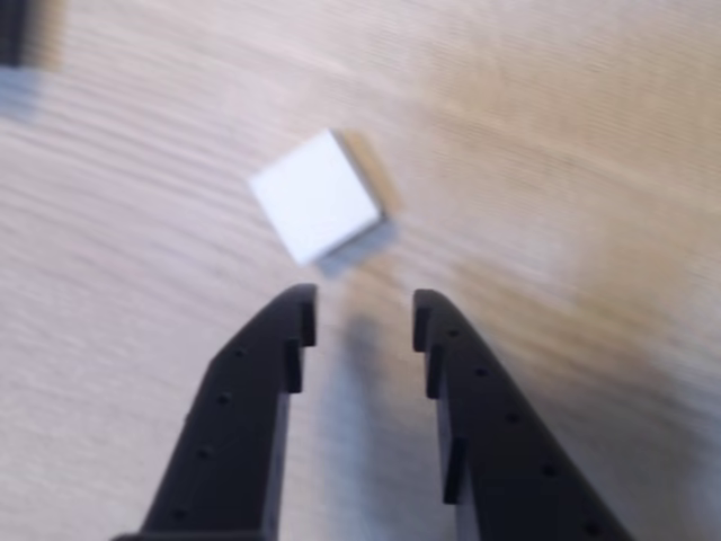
> Estimate the distance from the camera to the point at (487,189).
(A) 7.1 cm (B) 31.4 cm (C) 14.9 cm (D) 3.4 cm
C
> Depth to the point at (97,262), please.
(A) 33.9 cm (B) 16.1 cm
B
> please estimate depth for the point at (157,111)
(A) 8.1 cm (B) 15.9 cm
B
